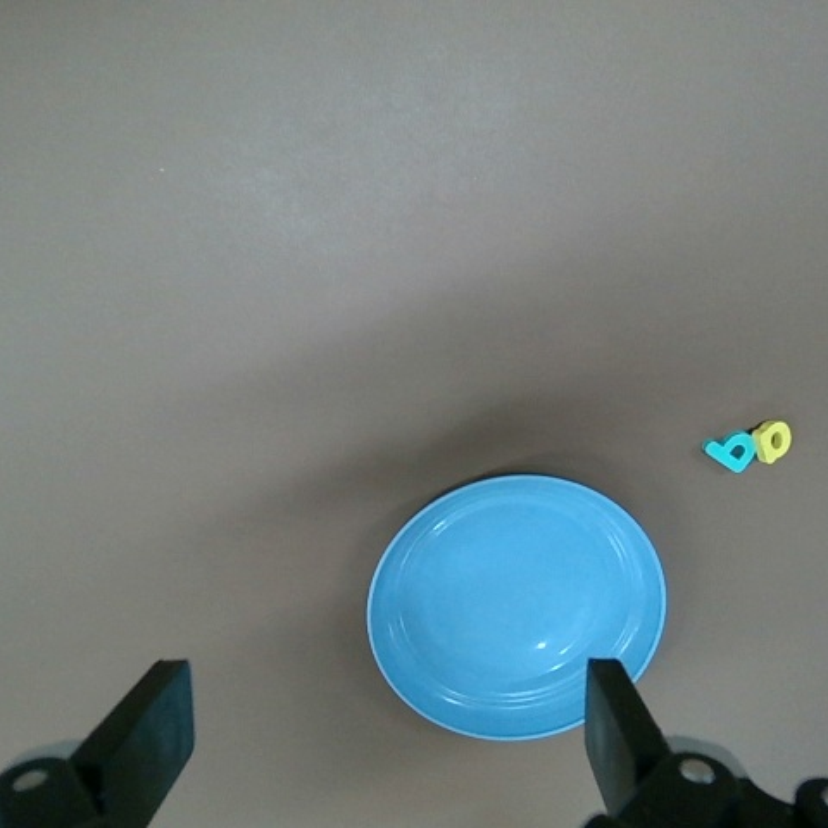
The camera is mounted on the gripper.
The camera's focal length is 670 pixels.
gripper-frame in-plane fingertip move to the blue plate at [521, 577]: 0.070 metres to the right, then 0.068 metres down
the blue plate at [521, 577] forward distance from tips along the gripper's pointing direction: 0.284 metres
